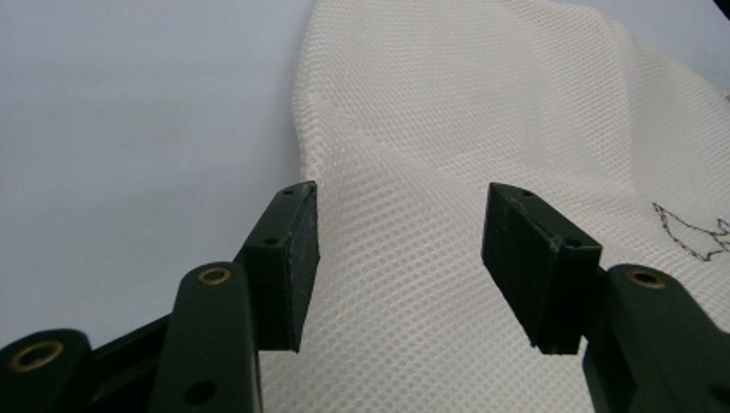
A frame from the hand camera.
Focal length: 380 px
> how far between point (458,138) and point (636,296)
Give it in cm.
Close to 16.3 centimeters.
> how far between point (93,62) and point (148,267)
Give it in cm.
Close to 10.0 centimeters.
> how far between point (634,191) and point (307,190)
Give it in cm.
Close to 25.0 centimeters.
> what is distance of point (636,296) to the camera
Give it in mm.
Close to 66 millimeters.
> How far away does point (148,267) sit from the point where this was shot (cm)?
The depth is 14.5 centimeters.
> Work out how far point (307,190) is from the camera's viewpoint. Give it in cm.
I'd estimate 10.2 centimeters.
